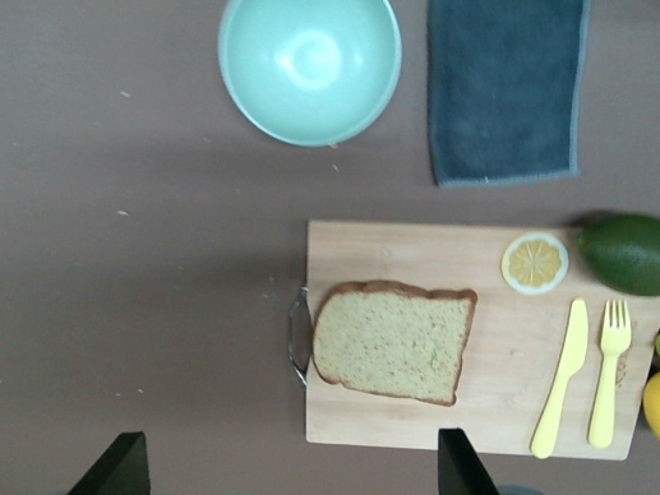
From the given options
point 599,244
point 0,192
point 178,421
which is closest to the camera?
point 599,244

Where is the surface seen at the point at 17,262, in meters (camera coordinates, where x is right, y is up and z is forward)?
(-0.313, -0.015, 0.488)

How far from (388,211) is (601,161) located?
188 millimetres

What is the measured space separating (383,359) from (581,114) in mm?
275

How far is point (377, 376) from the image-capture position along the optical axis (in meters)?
0.469

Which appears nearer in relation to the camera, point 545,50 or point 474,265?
point 545,50

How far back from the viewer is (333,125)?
1.313 ft

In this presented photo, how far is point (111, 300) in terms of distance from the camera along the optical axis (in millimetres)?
494

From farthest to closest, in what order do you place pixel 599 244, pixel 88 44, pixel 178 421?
pixel 178 421
pixel 88 44
pixel 599 244

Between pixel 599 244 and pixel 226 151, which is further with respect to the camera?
pixel 226 151

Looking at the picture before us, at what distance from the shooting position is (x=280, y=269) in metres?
0.475

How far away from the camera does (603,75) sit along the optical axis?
409 mm

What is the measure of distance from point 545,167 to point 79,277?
17.80 inches

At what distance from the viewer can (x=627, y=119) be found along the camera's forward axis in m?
0.417

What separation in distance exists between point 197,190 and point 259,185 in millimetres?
59

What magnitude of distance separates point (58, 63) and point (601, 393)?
1.932 feet

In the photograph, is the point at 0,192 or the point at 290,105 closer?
the point at 290,105

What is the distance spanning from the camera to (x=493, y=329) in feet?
1.534

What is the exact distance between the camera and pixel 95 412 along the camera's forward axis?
53.3 cm

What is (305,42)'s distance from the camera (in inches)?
15.98

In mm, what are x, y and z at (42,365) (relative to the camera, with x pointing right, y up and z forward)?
(-308, -127, 521)

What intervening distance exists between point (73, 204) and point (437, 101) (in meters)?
0.348

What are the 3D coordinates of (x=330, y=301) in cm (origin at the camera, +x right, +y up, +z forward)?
(0.0, -4.9, 44.9)
